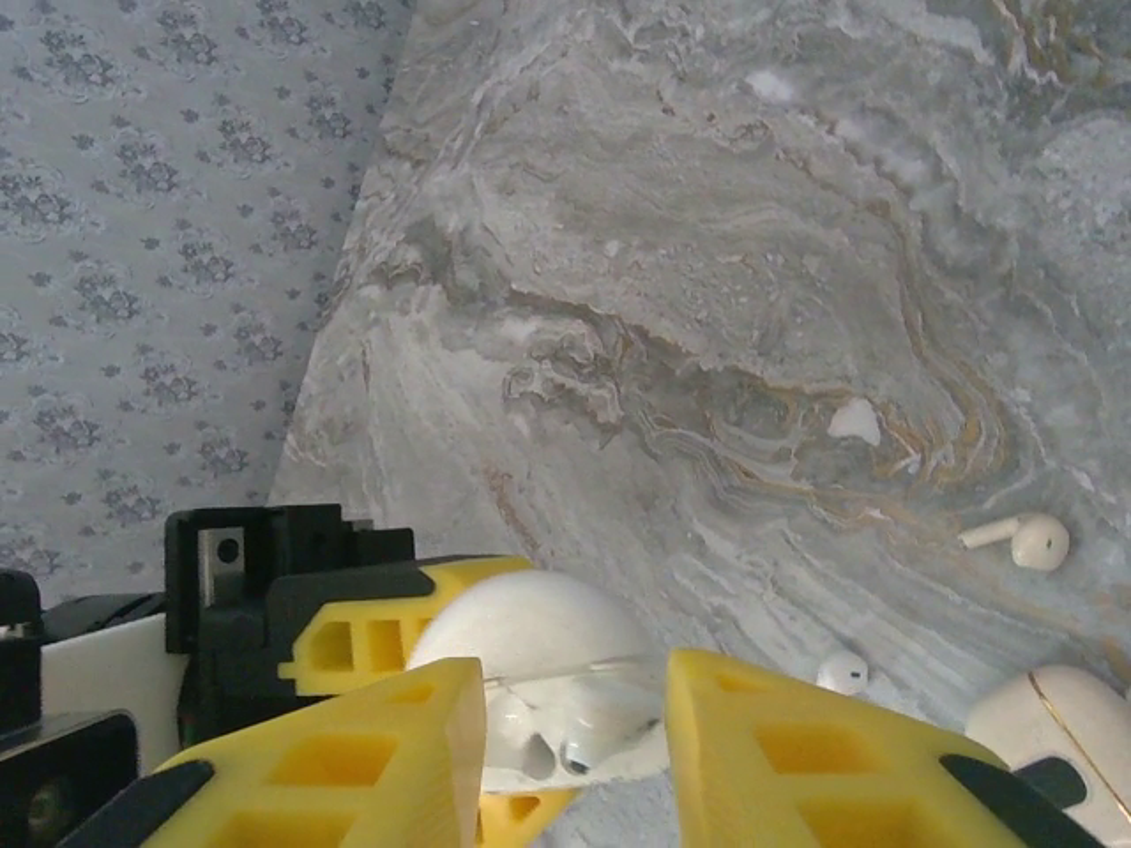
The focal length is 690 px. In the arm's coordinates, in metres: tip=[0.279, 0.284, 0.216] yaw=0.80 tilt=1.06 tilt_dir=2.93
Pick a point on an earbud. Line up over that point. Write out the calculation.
Earbud: at (575, 734)
Going straight down, the gripper lands at: (988, 688)
Gap right in the picture ≈ -0.021 m
Gap up in the picture ≈ -0.007 m
Picture right, in the arm's axes = (cos(yaw), sin(yaw)) = (cos(0.80), sin(0.80)) = (0.697, 0.717)
Picture up, in the arm's axes = (-sin(yaw), cos(yaw)) = (-0.717, 0.697)
Move = gap right × picture right + gap up × picture up = -0.021 × (0.697, 0.717) + (-0.007) × (-0.717, 0.697) = (-0.010, -0.020) m
Goal = tip + move = (0.279, 0.284) + (-0.010, -0.020) = (0.269, 0.264) m
Distance to move = √((-0.010)² + (-0.020)²) = 0.022 m
Lined up to begin with (within 0.02 m)? 0.022 ≥ 0.02, so no
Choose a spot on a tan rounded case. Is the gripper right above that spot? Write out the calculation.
Tan rounded case: at (1062, 725)
Going straight down, the gripper lands at: (988, 688)
Gap right in the picture ≈ 0.021 m
Gap up in the picture ≈ -0.010 m
Picture right, in the arm's axes = (cos(yaw), sin(yaw)) = (cos(0.80), sin(0.80)) = (0.697, 0.717)
Picture up, in the arm's axes = (-sin(yaw), cos(yaw)) = (-0.717, 0.697)
Move = gap right × picture right + gap up × picture up = 0.021 × (0.697, 0.717) + (-0.010) × (-0.717, 0.697) = (0.022, 0.008) m
Goal = tip + move = (0.279, 0.284) + (0.022, 0.008) = (0.301, 0.292) m
Distance to move = √(0.022² + 0.008²) = 0.023 m
Lined up (within 0.02 m)? 0.023 ≥ 0.02, so no
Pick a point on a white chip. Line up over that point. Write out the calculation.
White chip: at (856, 419)
Going straight down, the gripper lands at: (988, 688)
Gap right in the picture ≈ -0.025 m
Gap up in the picture ≈ 0.101 m
Picture right, in the arm's axes = (cos(yaw), sin(yaw)) = (cos(0.80), sin(0.80)) = (0.697, 0.717)
Picture up, in the arm's axes = (-sin(yaw), cos(yaw)) = (-0.717, 0.697)
Move = gap right × picture right + gap up × picture up = -0.025 × (0.697, 0.717) + 0.101 × (-0.717, 0.697) = (-0.090, 0.052) m
Goal = tip + move = (0.279, 0.284) + (-0.090, 0.052) = (0.189, 0.336) m
Distance to move = √((-0.090)² + 0.052²) = 0.104 m
Lined up to begin with (within 0.02 m)? 0.104 ≥ 0.02, so no
